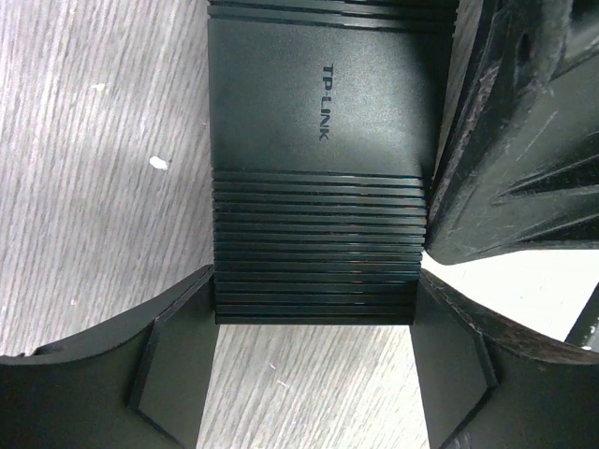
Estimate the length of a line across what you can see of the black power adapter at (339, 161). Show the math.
True span ≈ 6.5 cm
Opposite edges: (212, 161), (433, 161)
Span in the image = 433 - 212 = 221 px
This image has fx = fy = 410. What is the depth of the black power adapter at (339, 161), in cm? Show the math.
Distance = focal length × true span / span in the image = 410 × 6.5 / 221 = 12.1 cm
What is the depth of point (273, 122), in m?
0.113
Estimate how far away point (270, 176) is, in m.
0.117
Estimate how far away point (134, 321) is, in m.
0.091
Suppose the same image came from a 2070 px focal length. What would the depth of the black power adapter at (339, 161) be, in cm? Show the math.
Distance = focal length × true span / span in the image = 2070 × 6.5 / 221 = 60.9 cm
